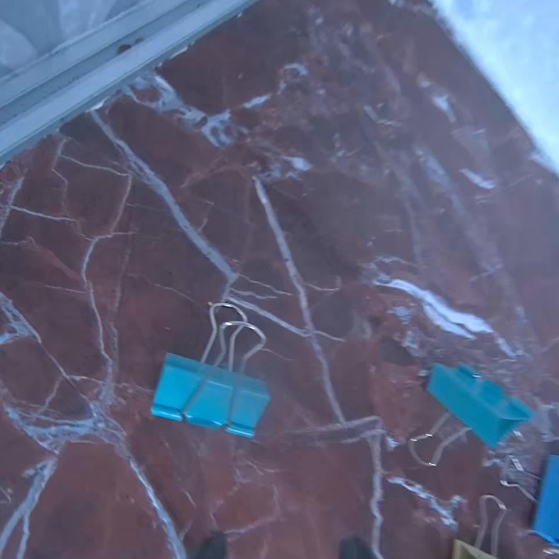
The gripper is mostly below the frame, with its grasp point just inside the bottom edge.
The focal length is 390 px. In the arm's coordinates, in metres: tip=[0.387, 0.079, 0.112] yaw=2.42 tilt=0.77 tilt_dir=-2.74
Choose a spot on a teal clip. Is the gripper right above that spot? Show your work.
Teal clip: pixel (488, 412)
Going straight down, the gripper lands at: (199, 493)
Gap right in the picture ≈ 0.143 m
Gap up in the picture ≈ 0.035 m
Picture right, in the arm's axes = (cos(yaw), sin(yaw)) = (cos(2.42), sin(2.42)) = (-0.751, 0.661)
Picture up, in the arm's axes = (-sin(yaw), cos(yaw)) = (-0.661, -0.751)
Move = gap right × picture right + gap up × picture up = 0.143 × (-0.751, 0.661) + 0.035 × (-0.661, -0.751) = (-0.131, 0.068) m
Target = tip + move = (0.387, 0.079) + (-0.131, 0.068) = (0.256, 0.147) m
Length of the move = √((-0.131)² + 0.068²) = 0.148 m
Lined up (within 0.02 m)? 0.148 ≥ 0.02, so no
